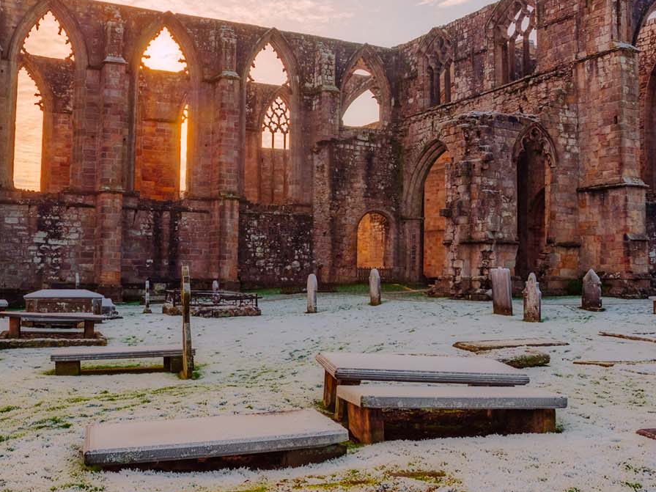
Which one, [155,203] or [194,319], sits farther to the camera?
[155,203]

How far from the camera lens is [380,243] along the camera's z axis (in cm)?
3005

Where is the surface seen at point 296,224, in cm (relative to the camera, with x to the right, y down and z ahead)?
(-110, -77, 2226)

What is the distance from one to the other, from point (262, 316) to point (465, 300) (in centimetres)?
610

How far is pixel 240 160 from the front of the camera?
2126 centimetres

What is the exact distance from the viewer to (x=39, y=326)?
1077 cm

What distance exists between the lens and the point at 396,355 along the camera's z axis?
5.38 metres

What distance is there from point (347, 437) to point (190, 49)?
19395 mm

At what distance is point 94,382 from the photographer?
643 cm

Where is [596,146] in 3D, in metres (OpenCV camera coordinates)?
(7.80, -2.90, 18.88)

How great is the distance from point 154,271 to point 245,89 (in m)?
6.87

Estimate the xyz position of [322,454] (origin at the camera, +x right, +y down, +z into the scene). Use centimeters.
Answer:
(-3, 122, 379)

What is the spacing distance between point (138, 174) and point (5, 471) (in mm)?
22308

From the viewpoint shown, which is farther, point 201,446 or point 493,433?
point 493,433

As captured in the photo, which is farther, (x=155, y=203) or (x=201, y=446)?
(x=155, y=203)

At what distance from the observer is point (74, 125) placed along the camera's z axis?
19027mm

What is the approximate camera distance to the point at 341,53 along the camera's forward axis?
24.0 meters

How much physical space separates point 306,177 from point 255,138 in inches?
236

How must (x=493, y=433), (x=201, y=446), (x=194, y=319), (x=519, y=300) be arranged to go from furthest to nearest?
(x=519, y=300)
(x=194, y=319)
(x=493, y=433)
(x=201, y=446)

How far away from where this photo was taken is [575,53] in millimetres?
19261

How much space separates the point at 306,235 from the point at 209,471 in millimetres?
18908

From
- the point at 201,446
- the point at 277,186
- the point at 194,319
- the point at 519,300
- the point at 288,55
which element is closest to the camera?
the point at 201,446

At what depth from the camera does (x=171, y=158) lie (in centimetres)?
2542
